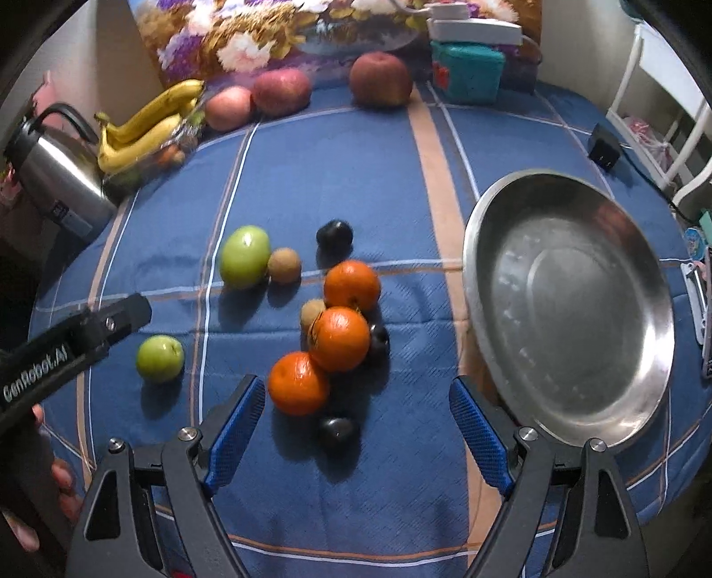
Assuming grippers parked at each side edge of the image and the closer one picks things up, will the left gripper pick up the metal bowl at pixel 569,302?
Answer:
no
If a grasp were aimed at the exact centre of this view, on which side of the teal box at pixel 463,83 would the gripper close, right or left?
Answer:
left
